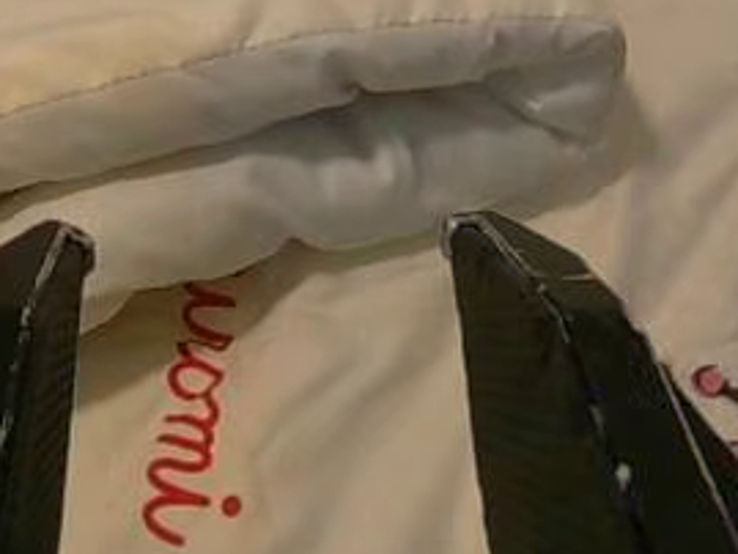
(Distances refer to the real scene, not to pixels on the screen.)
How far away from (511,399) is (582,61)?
31.1 cm

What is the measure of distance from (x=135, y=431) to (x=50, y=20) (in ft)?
0.49

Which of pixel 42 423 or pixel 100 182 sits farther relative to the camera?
pixel 100 182

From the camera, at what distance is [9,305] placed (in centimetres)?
8.8

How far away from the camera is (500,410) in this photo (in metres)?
0.10

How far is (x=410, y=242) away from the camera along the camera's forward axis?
0.44 metres

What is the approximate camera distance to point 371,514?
39.9cm

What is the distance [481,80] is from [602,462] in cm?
33.1

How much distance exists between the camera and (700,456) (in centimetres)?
8.2

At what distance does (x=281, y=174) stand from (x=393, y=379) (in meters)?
0.09

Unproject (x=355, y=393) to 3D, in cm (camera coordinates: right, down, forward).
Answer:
(-0.6, 4.1, 41.4)

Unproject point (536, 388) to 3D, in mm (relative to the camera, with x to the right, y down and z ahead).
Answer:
(13, 9, 93)

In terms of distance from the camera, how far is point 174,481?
1.308 feet

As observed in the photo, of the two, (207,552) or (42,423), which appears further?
(207,552)

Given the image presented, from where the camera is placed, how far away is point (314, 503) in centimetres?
39.8

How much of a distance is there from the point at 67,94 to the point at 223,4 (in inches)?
2.34

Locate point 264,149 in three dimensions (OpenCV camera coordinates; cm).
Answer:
(-3.6, -4.4, 38.9)

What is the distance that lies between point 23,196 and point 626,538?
1.104 feet

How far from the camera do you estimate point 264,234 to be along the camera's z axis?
0.40 meters

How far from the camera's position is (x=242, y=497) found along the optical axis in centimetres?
39.7
